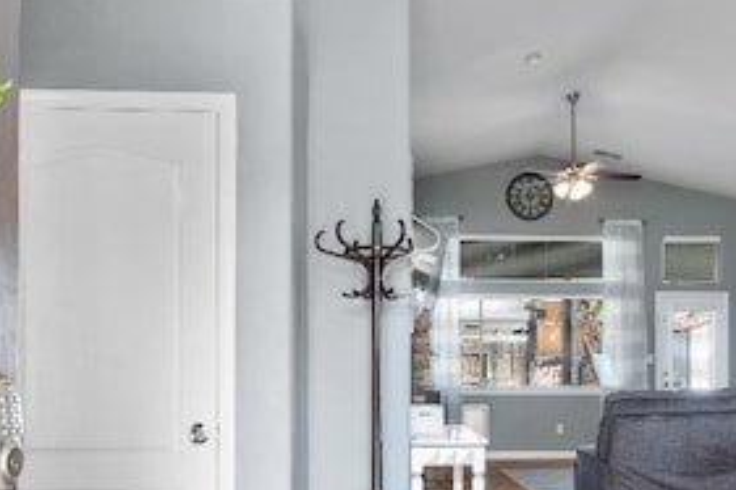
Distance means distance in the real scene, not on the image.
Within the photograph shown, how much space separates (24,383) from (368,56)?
6.66ft

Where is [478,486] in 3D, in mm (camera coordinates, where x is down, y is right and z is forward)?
(1066, 488, 3579)

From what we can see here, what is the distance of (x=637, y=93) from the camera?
297 inches

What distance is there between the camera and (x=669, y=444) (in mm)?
5044

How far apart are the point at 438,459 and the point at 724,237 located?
7.52 meters

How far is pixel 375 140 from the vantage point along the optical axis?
381cm

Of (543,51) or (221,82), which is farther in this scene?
(543,51)

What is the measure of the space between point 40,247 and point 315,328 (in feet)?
4.00

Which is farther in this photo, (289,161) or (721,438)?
(721,438)

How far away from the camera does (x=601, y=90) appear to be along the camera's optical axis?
7.59 meters

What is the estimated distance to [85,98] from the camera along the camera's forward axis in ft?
9.47

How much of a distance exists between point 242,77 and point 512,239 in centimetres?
732

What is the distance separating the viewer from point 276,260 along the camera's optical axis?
9.65 ft

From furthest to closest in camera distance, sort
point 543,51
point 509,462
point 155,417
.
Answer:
point 509,462 > point 543,51 > point 155,417

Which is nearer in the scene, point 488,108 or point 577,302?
point 488,108

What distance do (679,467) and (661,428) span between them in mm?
285

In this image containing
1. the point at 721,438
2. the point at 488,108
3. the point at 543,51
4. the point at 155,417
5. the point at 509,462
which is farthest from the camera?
the point at 509,462

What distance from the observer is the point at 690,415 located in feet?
16.7

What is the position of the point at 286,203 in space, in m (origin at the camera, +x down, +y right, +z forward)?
(-0.13, -0.28, 2.99)

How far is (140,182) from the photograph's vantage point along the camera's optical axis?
2871 millimetres

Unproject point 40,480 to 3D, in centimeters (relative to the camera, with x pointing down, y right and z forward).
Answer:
(78, -107, 274)

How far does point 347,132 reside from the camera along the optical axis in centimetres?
382

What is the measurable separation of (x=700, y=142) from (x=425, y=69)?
352 centimetres
